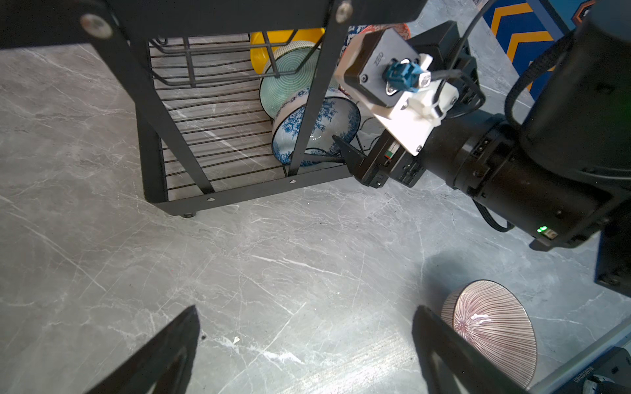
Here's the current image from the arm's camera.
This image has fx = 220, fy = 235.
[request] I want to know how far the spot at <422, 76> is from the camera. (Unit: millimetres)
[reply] It's roughly 139mm from the lens.
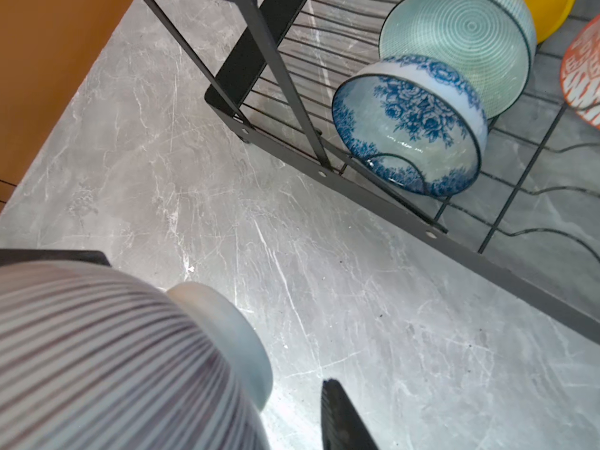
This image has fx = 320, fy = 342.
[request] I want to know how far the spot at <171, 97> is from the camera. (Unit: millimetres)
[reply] It's roughly 440mm from the lens.
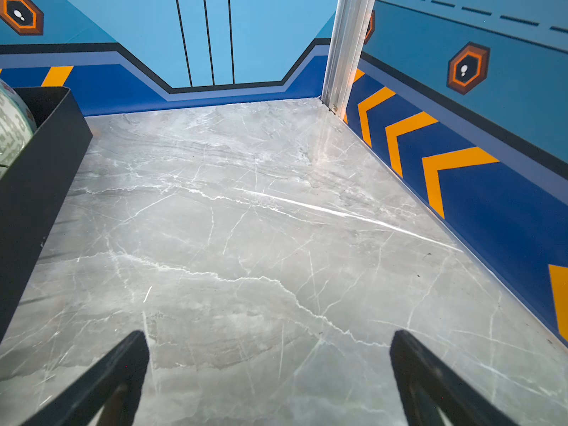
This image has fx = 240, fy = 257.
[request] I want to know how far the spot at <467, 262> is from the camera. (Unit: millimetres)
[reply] It's roughly 228mm from the lens.
